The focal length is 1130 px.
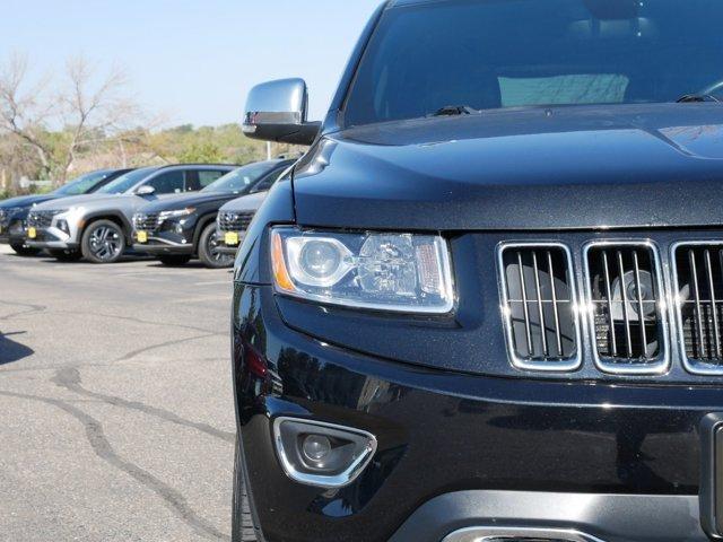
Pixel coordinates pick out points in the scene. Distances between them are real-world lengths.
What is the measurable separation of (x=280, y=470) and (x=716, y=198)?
0.98m

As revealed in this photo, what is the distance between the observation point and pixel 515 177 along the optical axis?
2270 mm

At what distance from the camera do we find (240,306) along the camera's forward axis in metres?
2.47

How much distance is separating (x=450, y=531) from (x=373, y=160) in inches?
36.8

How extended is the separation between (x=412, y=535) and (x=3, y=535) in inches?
81.2

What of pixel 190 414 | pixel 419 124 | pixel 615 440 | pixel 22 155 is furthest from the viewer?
pixel 22 155

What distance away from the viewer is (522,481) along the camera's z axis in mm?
2047

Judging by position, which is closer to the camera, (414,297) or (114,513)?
(414,297)

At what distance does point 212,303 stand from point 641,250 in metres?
8.71

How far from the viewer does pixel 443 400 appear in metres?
2.08

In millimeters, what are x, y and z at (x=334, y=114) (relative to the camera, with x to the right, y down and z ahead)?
(-84, -495, 3578)

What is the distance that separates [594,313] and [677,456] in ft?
1.00

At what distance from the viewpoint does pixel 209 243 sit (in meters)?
16.2

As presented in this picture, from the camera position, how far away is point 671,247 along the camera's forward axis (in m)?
2.10

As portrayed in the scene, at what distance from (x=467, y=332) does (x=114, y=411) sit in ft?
12.3

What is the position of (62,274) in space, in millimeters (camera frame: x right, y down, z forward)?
(-4033, 53, 15258)

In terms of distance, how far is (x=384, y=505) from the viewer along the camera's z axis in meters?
2.10

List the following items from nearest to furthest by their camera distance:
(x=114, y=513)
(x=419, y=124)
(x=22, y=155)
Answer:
(x=419, y=124), (x=114, y=513), (x=22, y=155)

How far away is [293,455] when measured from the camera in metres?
2.22

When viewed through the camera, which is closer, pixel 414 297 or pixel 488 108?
pixel 414 297

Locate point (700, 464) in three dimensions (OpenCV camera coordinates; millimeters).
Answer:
(591, 337, 1969)

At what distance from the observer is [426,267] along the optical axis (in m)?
2.27

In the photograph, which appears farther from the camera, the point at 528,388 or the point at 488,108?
the point at 488,108
